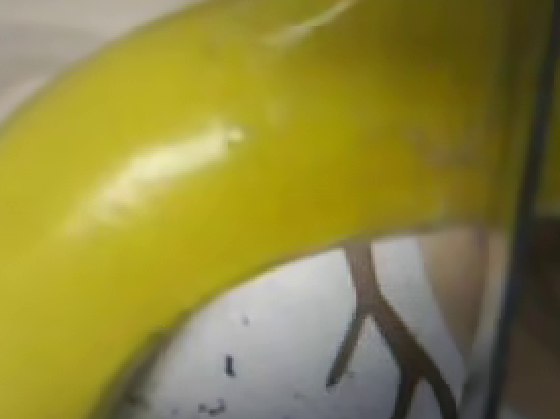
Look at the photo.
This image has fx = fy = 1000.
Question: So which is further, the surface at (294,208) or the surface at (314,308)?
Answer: The surface at (314,308).

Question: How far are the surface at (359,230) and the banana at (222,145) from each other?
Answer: 19 mm.

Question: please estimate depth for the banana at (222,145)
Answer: 113 mm.

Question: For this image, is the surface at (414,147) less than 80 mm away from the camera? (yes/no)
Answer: No.

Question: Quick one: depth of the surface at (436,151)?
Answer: 113 mm.

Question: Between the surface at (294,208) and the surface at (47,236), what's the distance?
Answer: 27 mm.

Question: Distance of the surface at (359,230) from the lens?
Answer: 119 mm.

